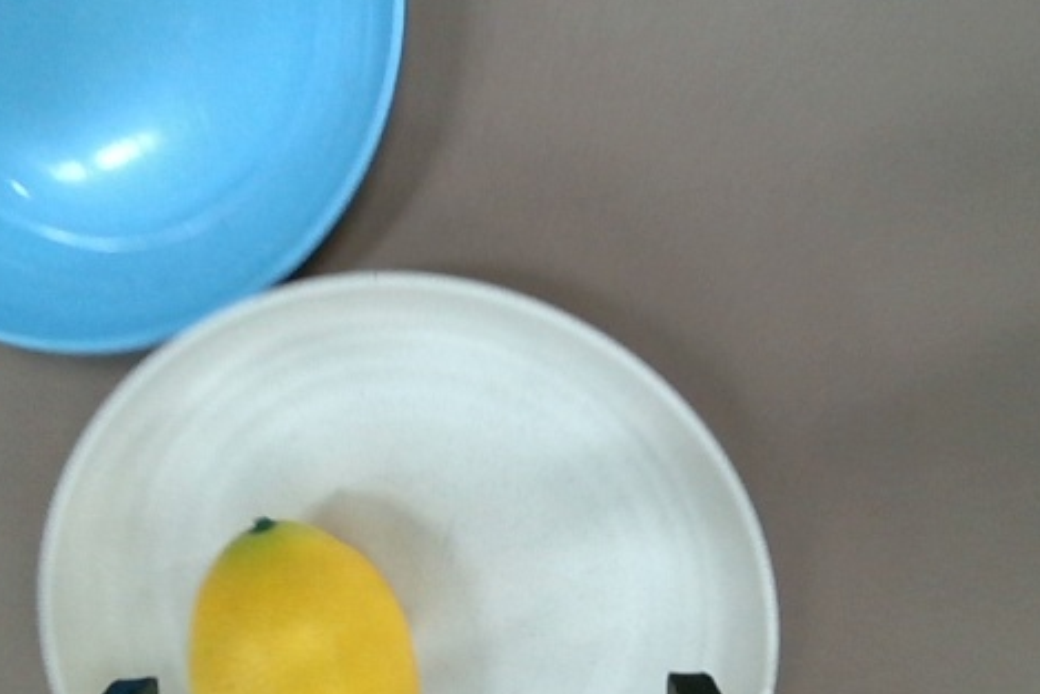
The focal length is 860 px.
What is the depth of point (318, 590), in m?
0.230
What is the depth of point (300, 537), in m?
0.240
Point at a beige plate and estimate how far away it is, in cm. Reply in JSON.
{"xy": [646, 508], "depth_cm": 24.6}
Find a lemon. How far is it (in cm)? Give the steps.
Pixel: (304, 672)
Opposite edges: (189, 669), (415, 669)
Size in pixels = 415 - 189 = 226 px
Real size ≈ 6.1 cm
Depth = focal length * real size / size in pixels = 860 * 6.1 / 226 = 23.2 cm
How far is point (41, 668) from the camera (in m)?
0.307
